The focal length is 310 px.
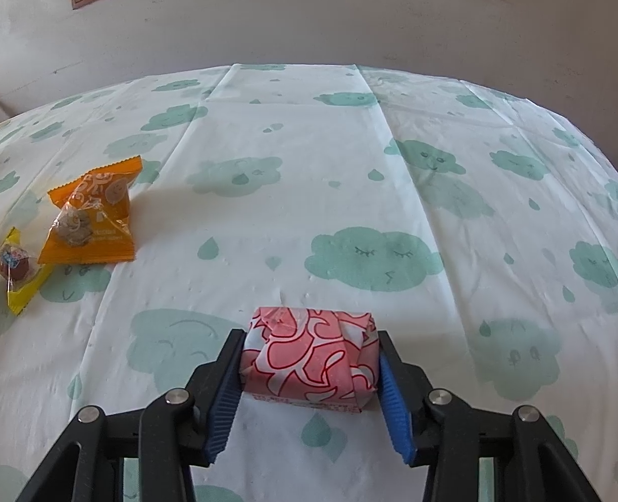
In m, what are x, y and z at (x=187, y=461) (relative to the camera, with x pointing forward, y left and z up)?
(0.060, 0.030, -0.052)

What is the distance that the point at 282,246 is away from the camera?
0.16m

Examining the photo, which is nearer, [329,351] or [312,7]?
[329,351]

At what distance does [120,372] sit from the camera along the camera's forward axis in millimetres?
113

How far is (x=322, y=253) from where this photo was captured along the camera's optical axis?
16.0 centimetres

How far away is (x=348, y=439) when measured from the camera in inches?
3.99

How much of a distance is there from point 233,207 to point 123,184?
0.07 meters

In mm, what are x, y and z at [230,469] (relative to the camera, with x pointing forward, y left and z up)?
(92, 29, -81)

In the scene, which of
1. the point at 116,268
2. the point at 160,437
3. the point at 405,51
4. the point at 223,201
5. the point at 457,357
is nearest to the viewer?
the point at 160,437

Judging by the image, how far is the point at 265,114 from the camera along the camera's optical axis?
0.27 meters

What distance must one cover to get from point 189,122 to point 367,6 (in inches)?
34.69

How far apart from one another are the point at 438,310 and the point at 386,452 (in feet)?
0.23

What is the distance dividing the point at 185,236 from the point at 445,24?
1.10m

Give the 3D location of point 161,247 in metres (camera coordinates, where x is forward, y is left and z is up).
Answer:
(0.160, 0.082, 0.002)

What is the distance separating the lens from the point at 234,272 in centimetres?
15.1

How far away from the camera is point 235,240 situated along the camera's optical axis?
0.539ft

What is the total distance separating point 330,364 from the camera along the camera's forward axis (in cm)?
9.6

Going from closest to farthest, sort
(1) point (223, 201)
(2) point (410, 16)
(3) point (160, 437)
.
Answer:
(3) point (160, 437) → (1) point (223, 201) → (2) point (410, 16)

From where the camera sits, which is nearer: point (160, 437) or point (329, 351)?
point (160, 437)

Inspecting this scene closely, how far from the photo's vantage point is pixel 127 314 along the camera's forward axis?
13.2 cm

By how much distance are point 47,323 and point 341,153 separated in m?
0.23

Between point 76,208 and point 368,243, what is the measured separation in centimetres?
16.8

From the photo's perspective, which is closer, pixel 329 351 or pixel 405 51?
pixel 329 351
